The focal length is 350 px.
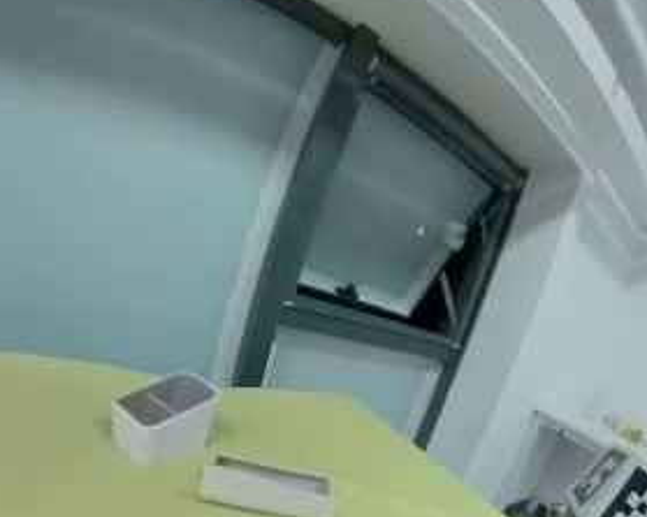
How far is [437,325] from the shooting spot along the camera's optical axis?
5.080 ft

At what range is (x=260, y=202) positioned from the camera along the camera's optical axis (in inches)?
43.39

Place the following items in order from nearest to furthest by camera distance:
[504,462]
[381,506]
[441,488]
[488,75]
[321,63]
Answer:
1. [381,506]
2. [441,488]
3. [488,75]
4. [321,63]
5. [504,462]

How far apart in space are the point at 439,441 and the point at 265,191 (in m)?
1.234

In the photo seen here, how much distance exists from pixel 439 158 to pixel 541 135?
41.1 cm

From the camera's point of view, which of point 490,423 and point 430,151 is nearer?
point 490,423

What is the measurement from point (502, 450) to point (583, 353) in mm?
769

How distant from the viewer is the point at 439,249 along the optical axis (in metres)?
1.581

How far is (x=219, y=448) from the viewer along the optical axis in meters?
0.459

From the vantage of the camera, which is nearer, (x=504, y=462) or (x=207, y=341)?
(x=207, y=341)

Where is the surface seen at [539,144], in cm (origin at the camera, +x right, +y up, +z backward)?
(78.8, 47.9, -121.9)

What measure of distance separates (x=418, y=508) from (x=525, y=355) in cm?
104.8

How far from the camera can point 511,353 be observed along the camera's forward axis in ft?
3.998

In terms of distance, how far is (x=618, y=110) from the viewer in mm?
1069

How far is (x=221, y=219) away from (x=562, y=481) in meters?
2.255

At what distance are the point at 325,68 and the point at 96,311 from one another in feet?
3.225

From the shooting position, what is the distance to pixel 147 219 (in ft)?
3.189

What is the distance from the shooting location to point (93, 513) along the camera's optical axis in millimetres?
268

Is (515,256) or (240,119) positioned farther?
(515,256)

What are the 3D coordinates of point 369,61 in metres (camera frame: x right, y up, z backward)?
(0.123, 0.617, -1.085)

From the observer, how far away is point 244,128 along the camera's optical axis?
1064 millimetres

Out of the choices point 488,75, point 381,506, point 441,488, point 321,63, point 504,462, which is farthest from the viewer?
point 504,462

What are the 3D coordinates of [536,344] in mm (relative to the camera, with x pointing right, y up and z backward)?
(879, -317, -1251)
